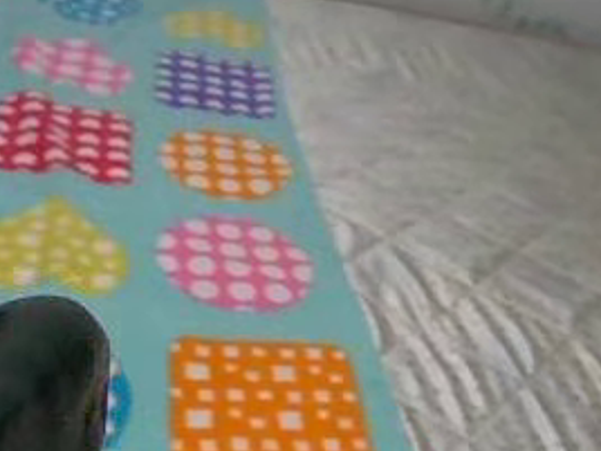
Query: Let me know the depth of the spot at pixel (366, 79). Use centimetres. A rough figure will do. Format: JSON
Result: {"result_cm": 111}
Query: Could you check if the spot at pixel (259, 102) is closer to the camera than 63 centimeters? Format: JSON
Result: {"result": false}
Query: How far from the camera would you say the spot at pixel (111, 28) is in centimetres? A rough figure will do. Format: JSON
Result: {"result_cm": 103}
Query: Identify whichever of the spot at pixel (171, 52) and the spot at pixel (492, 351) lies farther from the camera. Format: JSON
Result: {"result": "spot at pixel (171, 52)"}
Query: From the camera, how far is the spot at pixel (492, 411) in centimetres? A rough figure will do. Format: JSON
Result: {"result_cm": 64}
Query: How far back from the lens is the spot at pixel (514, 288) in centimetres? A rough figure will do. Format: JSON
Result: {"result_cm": 79}
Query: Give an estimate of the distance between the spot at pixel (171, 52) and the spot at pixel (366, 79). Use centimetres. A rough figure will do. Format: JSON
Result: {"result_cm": 23}
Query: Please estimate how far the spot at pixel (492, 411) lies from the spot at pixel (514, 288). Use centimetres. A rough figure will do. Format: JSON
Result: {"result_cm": 17}
